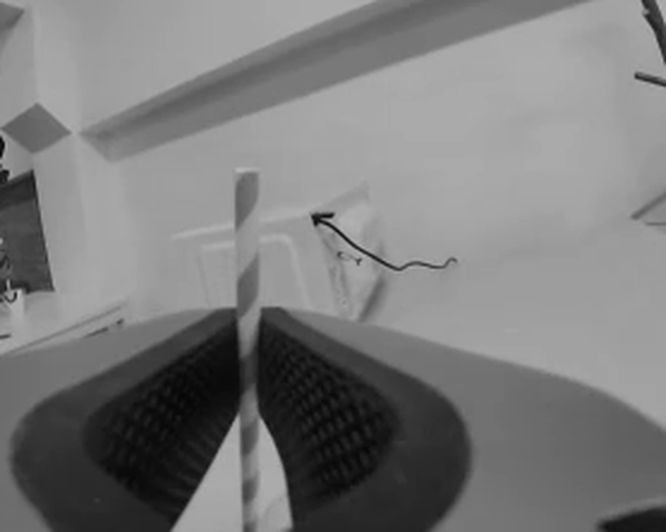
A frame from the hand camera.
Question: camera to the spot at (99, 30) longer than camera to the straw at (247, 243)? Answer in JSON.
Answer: {"value": true}

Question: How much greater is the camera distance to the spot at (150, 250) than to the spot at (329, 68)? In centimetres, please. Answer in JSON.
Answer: {"value_cm": 44.1}

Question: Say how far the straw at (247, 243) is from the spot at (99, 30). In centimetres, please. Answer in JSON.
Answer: {"value_cm": 168.5}

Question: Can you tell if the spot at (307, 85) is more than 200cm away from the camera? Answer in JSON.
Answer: {"value": false}

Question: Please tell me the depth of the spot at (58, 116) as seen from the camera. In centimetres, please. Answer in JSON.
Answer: {"value_cm": 117.8}

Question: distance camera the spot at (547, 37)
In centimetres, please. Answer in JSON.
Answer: {"value_cm": 87.0}

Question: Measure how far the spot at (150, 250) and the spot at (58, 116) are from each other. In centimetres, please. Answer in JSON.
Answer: {"value_cm": 74.3}

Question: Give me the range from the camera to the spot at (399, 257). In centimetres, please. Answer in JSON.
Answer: {"value_cm": 118.0}

